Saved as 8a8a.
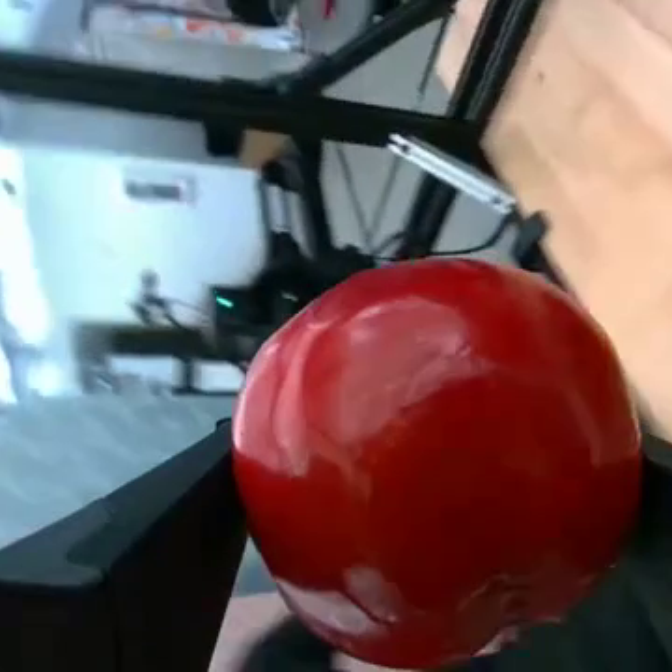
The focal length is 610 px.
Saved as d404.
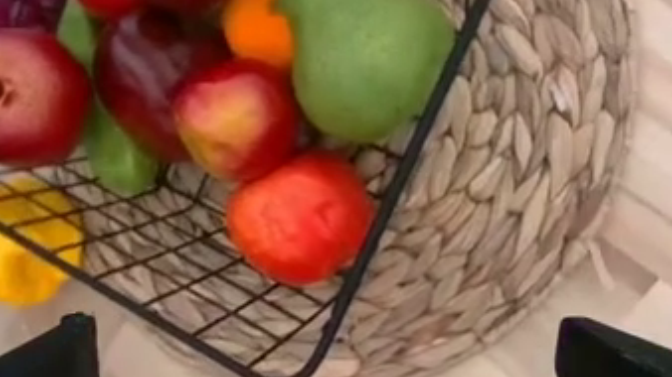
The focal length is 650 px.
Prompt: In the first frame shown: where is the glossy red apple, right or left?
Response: right

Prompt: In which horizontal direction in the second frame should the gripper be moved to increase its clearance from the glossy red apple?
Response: right

